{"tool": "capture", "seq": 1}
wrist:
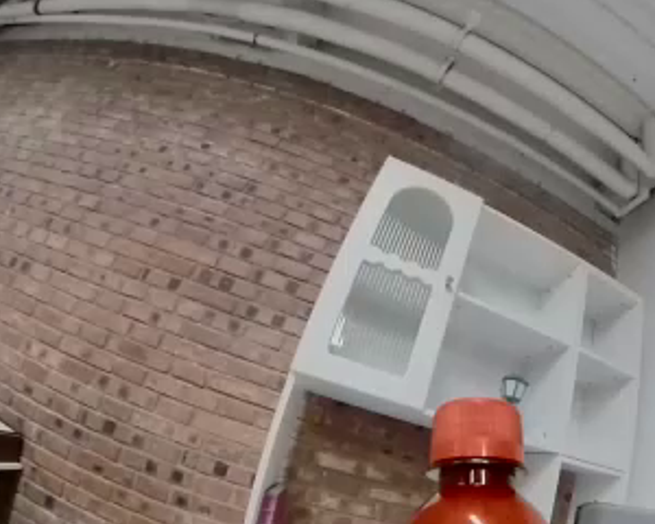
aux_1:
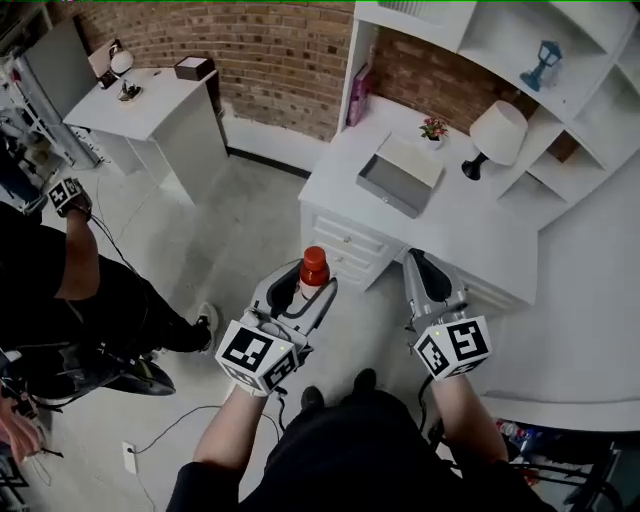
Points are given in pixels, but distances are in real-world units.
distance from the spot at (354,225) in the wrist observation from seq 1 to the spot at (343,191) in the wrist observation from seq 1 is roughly 50.7 centimeters
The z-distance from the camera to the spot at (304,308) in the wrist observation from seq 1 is 112.2 centimeters.
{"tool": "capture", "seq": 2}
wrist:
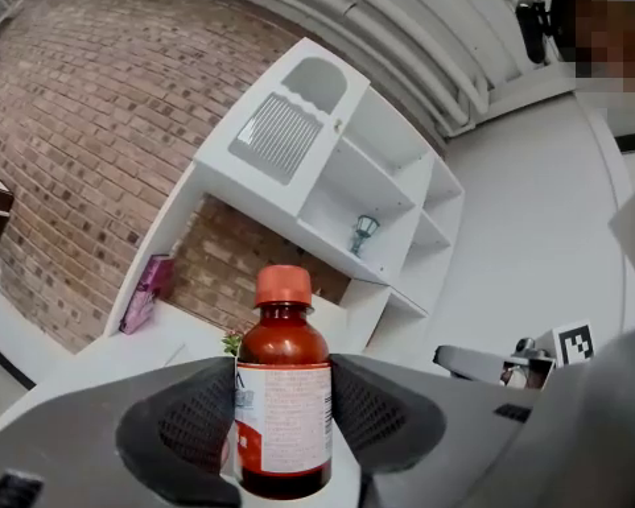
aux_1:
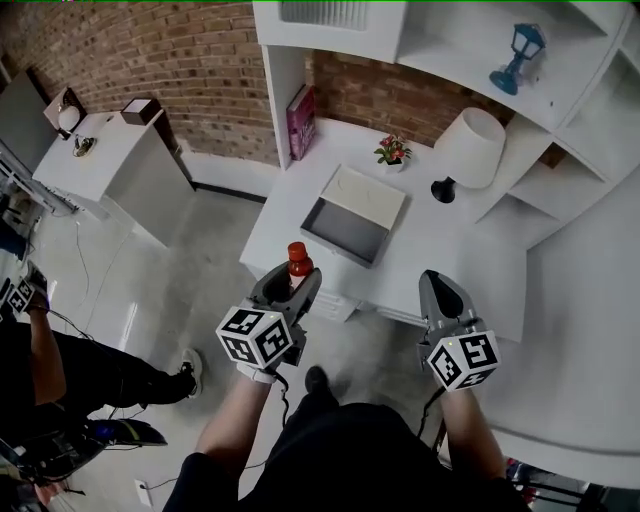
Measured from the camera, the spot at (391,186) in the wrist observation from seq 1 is 95.1 centimeters away.
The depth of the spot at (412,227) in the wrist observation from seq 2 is 72.7 centimeters.
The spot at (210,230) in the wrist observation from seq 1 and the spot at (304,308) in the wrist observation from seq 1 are 44.3 centimeters apart.
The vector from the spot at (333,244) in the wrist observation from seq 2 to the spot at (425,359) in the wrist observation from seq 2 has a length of 81.1 centimeters.
